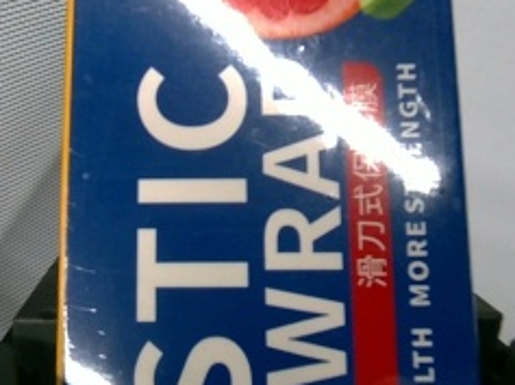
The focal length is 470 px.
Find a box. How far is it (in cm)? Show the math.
Location: (257, 236)
Endpoints: (61, 234), (468, 234)
Size in the image = 468 − 61 = 407 px
True size ≈ 5.6 cm
Distance from the camera = focal length × true size / size in the image = 470 × 5.6 / 407 = 6.5 cm
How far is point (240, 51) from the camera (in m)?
0.068
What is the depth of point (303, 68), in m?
0.068
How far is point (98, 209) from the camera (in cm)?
6.7
